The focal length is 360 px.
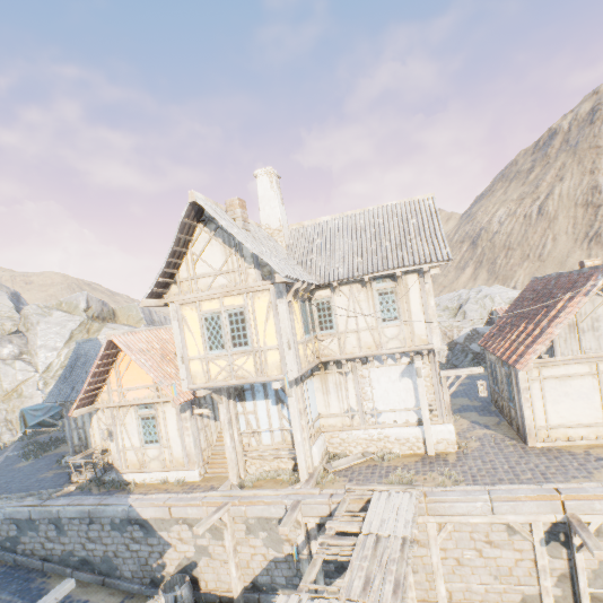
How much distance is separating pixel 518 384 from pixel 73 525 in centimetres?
1747

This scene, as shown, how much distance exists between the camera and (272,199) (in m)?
15.9

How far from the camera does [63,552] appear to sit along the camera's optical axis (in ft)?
45.6

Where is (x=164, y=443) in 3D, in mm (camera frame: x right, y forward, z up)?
(-5610, 14886, -5864)

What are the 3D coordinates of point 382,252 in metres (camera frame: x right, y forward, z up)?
(3.10, 13.69, 1.84)

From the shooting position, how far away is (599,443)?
11701 mm

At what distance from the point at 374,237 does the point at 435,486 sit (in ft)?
29.9

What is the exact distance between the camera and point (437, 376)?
1343 cm

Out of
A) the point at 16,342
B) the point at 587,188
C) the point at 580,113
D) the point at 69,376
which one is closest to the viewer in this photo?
the point at 69,376

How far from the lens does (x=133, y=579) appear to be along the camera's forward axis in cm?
1299

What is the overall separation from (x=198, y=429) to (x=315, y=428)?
486cm

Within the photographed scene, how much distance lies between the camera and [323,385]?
48.3 ft

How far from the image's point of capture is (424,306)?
42.6 ft

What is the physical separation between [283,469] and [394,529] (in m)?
5.74

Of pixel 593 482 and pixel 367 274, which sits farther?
pixel 367 274

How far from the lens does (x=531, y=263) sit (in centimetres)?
5541

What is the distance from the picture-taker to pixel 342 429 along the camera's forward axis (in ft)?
47.4

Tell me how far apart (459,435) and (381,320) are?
6.09 metres

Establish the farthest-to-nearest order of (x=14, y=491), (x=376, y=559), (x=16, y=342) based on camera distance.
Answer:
1. (x=16, y=342)
2. (x=14, y=491)
3. (x=376, y=559)

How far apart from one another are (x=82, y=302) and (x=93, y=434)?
28.9m

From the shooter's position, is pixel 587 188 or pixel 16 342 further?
pixel 587 188

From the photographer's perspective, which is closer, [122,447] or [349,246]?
[349,246]

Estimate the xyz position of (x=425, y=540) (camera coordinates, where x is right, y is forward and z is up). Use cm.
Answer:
(363, 1005, -699)
